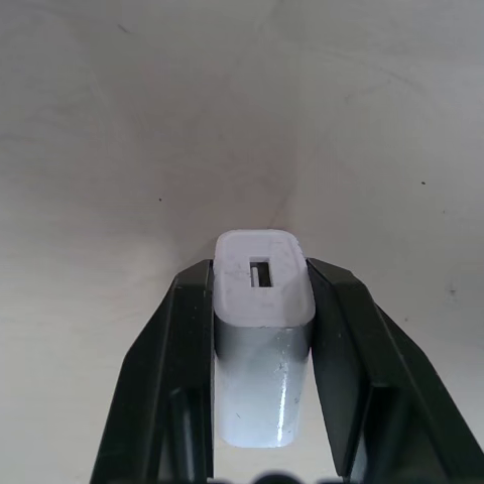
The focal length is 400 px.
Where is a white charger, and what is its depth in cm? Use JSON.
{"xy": [265, 332], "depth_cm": 8.4}
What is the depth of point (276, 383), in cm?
9.1
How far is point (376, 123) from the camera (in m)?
0.09
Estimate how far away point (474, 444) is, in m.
0.06
